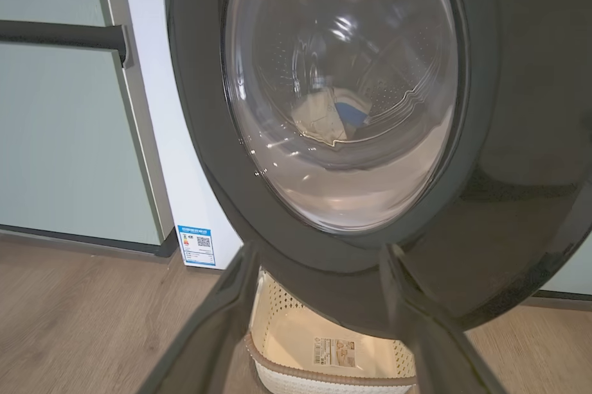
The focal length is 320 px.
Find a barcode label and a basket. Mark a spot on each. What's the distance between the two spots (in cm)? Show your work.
Barcode label: at (333, 349), depth ≈ 59.6 cm
Basket: at (367, 367), depth ≈ 57.5 cm
Gap across the image ≈ 6.6 cm
Depth gap = 59.6 − 57.5 = 2.1 cm
Straight-line distance = √(gap across the image² + depth gap²) = √(6.6² + 2.1²) = 6.9 cm
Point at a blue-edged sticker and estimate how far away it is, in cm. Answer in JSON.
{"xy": [196, 237], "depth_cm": 63.5}
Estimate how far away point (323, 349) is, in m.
0.594
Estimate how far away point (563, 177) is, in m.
0.148
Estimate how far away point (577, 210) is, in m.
0.145
